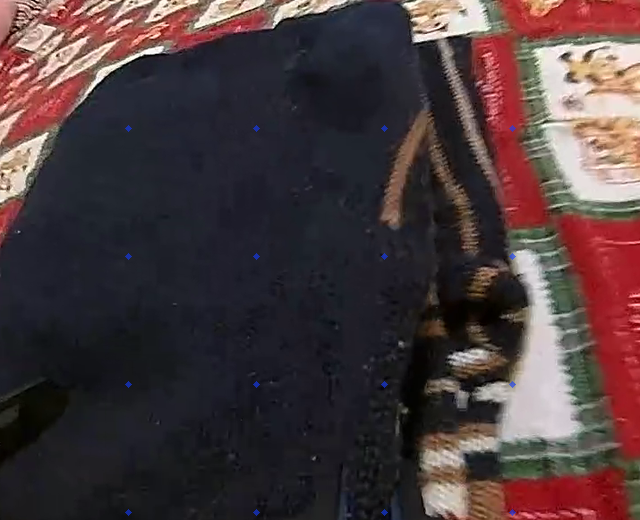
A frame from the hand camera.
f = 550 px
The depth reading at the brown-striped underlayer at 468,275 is 16.6 cm.
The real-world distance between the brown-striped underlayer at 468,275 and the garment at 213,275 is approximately 8.4 cm.
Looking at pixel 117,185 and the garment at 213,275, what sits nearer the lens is the garment at 213,275.
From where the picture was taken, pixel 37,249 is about 22.8 cm away.
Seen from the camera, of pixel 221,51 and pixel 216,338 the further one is pixel 221,51.
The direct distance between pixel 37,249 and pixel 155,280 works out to 7.9 cm.
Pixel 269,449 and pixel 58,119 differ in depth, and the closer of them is pixel 269,449.
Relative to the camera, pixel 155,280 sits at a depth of 19.2 cm.
